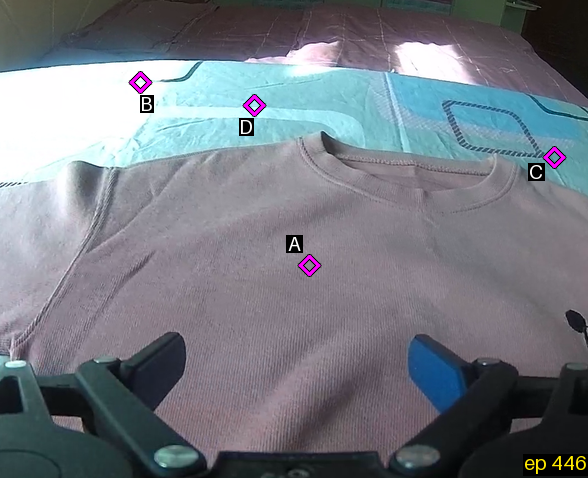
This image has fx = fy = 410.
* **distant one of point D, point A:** point D
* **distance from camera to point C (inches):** 15
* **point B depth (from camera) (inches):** 18
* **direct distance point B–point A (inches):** 14
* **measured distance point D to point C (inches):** 13
